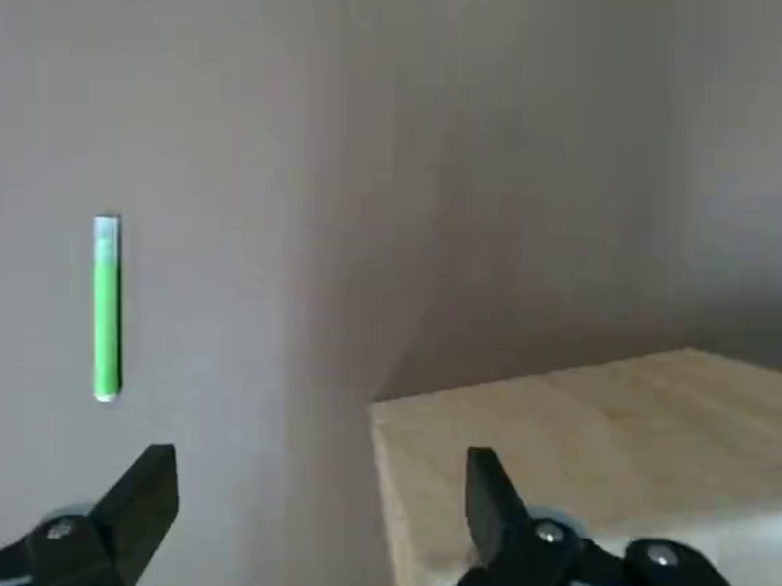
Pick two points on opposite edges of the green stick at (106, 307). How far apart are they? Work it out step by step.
Physical span: about 13.1 cm
Endpoints: (106, 216), (106, 401)
Span in the image = 401 - 216 = 185 px
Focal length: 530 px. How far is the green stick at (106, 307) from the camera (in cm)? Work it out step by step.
Distance = focal length * physical span / span in the image = 530 * 13.1 / 185 = 37.5 cm
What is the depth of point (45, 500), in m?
0.38
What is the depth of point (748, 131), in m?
0.38
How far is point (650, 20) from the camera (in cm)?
36.6
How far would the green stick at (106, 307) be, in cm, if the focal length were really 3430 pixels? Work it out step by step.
Distance = focal length * physical span / span in the image = 3430 * 13.1 / 185 = 242.9 cm
